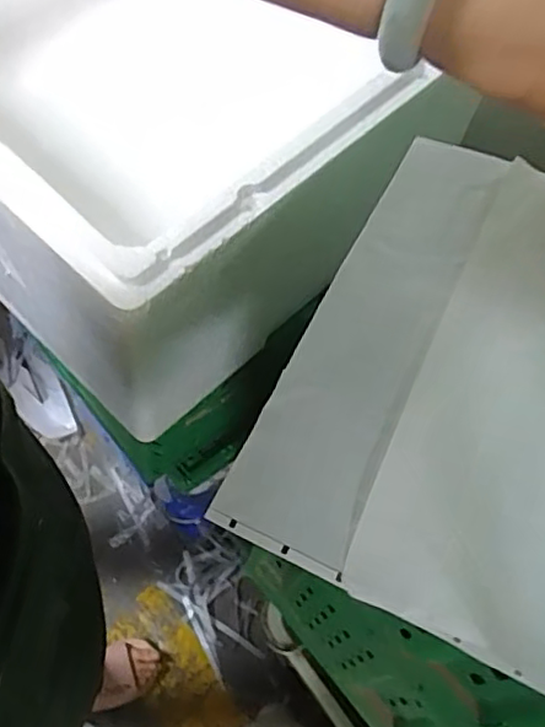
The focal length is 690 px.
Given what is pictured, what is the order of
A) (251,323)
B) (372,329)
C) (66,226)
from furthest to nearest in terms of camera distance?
(251,323) → (66,226) → (372,329)

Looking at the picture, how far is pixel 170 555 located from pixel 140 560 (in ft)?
0.192

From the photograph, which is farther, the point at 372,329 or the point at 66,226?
the point at 66,226

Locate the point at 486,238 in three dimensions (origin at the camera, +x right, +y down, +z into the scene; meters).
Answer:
(0.115, -0.065, 0.417)

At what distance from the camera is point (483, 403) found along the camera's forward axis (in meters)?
0.364

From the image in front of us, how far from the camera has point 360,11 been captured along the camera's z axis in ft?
0.745

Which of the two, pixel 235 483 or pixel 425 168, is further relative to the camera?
pixel 425 168

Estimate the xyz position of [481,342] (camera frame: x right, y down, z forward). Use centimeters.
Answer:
(10.6, -0.7, 38.5)

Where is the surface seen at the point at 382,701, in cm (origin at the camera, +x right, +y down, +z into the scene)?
(10.0, 32.2, 63.4)

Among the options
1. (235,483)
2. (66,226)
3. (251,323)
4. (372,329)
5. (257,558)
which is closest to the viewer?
(235,483)

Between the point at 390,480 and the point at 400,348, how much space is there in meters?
0.076

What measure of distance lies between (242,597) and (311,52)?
964 mm

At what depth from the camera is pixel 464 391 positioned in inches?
14.45

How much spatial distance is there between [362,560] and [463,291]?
0.161 meters

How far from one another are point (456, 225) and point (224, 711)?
1.050 metres

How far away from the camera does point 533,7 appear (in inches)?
8.02

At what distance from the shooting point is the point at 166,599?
125.9 cm

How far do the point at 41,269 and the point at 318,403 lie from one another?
0.249m

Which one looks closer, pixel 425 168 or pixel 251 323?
pixel 425 168

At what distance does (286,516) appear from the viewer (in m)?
0.330

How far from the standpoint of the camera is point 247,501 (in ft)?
1.095

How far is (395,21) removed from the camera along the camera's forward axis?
0.690 ft

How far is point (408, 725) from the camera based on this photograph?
2.000 feet
